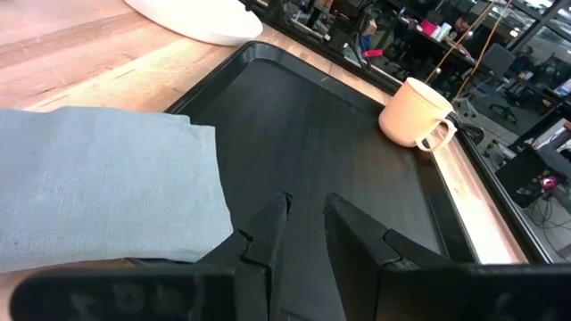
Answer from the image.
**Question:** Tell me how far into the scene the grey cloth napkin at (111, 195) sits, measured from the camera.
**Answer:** 183 mm.

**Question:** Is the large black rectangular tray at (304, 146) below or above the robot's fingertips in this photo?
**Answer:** Above.

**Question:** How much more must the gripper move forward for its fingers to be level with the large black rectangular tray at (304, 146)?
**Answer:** 241 mm.

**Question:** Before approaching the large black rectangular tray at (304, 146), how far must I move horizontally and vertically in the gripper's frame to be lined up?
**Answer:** Right by 14 mm; down by 52 mm.

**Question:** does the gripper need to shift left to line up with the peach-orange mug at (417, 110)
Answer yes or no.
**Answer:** No.

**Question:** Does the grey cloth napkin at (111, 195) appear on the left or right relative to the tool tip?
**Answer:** Left.

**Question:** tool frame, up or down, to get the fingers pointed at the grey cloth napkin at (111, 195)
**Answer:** Down.

